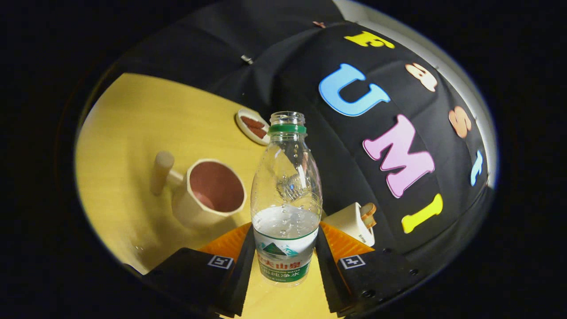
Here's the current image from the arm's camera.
What's the range from the camera to the small white block @ <354, 223>? Give it in centimetres. Number only. -> 30
Kindly provide the distance between the small white block @ <354, 223> and pixel <216, 89>. Give it in centimetres. Number only. -> 111
Distance of pixel <292, 180> from the lens? Give it in centimetres. Number only. -> 10
Camera-wise, pixel <303, 216> or pixel <347, 118>, which is closer? -> pixel <303, 216>
depth of pixel <311, 115>
Give it in centimetres. Number only. -> 68
Need depth of pixel <216, 89> from the camera. Give it in centimetres. Number only. -> 78
In this image, is pixel <255, 89> over 100 cm away from the camera? Return a boolean. -> False
Can you estimate how far pixel <347, 118> is from pixel <292, 180>? Give it in centimetres. Number only. -> 63
